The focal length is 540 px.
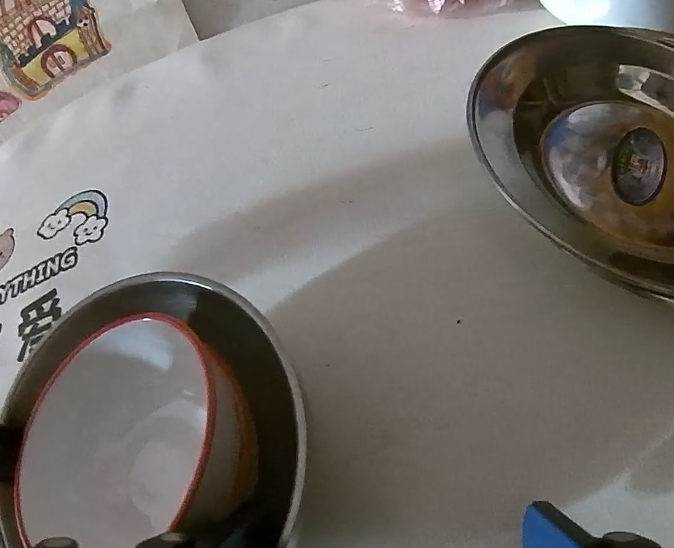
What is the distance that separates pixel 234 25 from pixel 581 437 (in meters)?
0.346

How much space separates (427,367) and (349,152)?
0.394 feet

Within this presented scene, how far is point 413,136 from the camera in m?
0.260

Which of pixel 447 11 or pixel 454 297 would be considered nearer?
pixel 454 297

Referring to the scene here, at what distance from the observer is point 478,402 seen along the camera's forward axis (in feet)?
0.608

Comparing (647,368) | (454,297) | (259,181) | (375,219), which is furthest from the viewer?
(259,181)

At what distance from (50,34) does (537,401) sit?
381 mm

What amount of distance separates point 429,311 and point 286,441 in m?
0.092

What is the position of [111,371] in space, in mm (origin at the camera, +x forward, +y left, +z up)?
(157, 71, -27)

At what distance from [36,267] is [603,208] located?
11.55 inches

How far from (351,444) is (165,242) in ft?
0.462

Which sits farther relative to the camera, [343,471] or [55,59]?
[55,59]

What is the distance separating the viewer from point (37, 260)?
0.284 metres

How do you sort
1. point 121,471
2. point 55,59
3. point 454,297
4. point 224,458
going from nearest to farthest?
1. point 224,458
2. point 121,471
3. point 454,297
4. point 55,59

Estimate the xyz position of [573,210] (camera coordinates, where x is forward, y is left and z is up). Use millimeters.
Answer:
(199, -92, 28)

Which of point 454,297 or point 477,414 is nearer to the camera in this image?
point 477,414

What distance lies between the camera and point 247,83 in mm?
316

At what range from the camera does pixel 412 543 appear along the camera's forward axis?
0.165 m

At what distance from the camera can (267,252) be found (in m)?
0.242

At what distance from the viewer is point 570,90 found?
23.2 centimetres

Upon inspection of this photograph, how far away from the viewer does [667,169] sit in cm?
21.0

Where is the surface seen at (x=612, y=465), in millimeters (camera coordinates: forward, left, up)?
(162, -96, -64)

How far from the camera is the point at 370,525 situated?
17.1 cm
